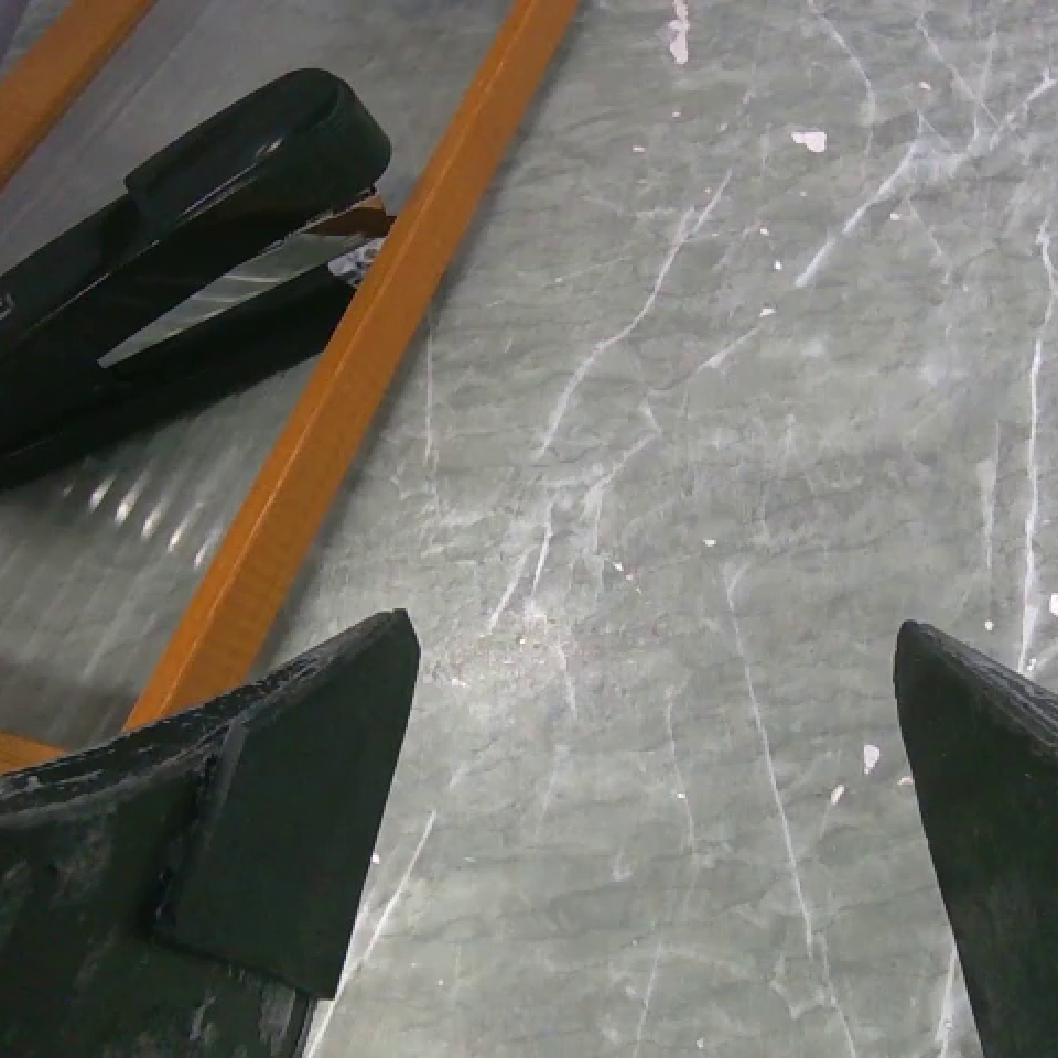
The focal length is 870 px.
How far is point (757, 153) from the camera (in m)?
0.313
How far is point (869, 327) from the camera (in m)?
0.277
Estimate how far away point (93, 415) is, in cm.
25.2
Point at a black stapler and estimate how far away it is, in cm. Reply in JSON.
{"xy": [157, 243], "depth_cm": 22.4}
